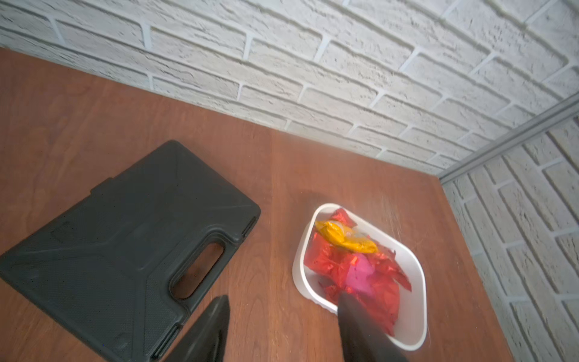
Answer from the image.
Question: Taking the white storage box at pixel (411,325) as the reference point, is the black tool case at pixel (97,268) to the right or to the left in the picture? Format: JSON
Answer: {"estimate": "left"}

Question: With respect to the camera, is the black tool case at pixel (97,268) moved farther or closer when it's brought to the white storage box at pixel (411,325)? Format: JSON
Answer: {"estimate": "farther"}

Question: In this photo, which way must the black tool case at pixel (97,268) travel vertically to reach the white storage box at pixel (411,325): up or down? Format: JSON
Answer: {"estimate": "down"}

